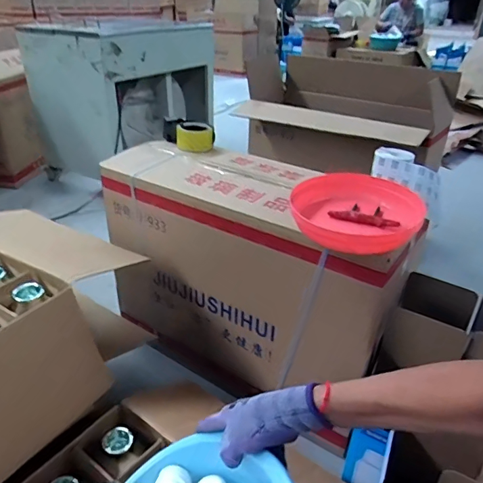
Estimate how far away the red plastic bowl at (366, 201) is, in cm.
78.5
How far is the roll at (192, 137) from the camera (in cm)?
118.9
